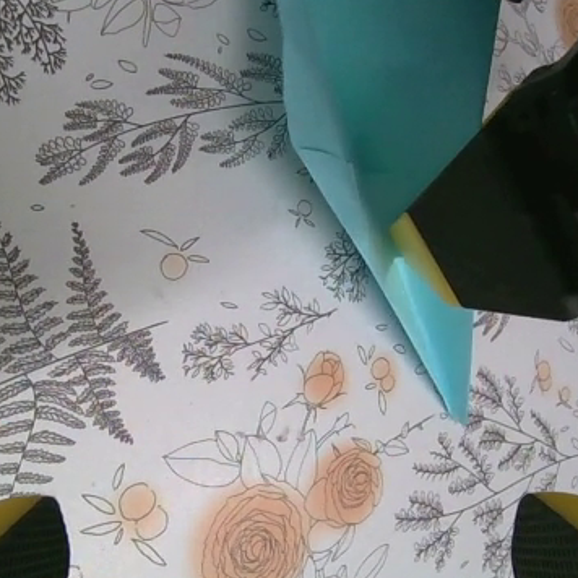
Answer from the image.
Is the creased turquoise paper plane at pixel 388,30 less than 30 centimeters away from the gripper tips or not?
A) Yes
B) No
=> A) Yes
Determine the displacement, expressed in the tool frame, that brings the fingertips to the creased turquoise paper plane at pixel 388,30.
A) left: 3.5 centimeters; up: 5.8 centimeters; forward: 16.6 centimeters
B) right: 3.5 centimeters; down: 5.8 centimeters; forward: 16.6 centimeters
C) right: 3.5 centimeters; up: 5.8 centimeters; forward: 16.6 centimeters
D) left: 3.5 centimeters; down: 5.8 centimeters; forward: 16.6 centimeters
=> C) right: 3.5 centimeters; up: 5.8 centimeters; forward: 16.6 centimeters
